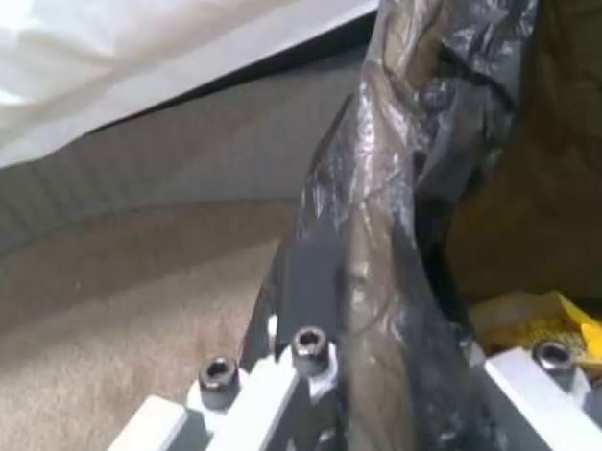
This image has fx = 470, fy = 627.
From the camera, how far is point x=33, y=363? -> 0.63 metres
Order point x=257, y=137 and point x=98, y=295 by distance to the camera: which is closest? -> point x=257, y=137
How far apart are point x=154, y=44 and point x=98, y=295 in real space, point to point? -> 0.38 metres
